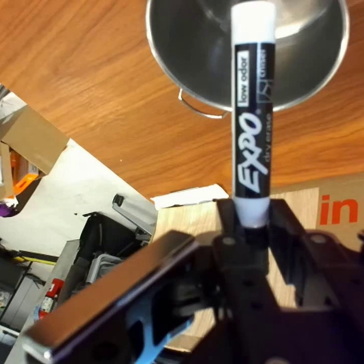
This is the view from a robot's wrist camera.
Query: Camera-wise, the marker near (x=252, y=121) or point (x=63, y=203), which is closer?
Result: marker near (x=252, y=121)
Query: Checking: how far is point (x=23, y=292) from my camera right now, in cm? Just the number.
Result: 436
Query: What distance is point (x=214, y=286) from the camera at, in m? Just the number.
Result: 0.12
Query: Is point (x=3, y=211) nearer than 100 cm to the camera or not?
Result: No.
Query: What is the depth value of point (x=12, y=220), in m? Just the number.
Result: 3.31
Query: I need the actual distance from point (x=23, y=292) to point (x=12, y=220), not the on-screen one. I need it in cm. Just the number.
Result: 146
